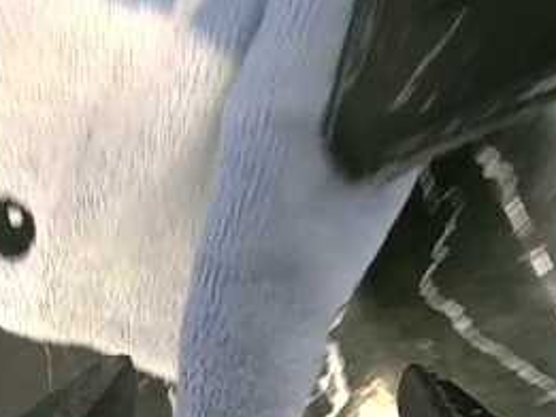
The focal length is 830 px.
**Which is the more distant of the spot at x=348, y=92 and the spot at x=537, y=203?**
the spot at x=537, y=203

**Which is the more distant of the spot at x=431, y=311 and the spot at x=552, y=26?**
the spot at x=431, y=311

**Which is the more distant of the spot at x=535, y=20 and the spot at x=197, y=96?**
the spot at x=197, y=96

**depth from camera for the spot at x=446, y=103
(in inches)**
roughly 5.8 inches

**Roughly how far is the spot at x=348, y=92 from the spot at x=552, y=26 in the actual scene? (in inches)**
roughly 1.6 inches

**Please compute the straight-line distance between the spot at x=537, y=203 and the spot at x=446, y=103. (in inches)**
roughly 1.8 inches

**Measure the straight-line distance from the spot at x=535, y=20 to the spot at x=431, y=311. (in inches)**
roughly 3.1 inches

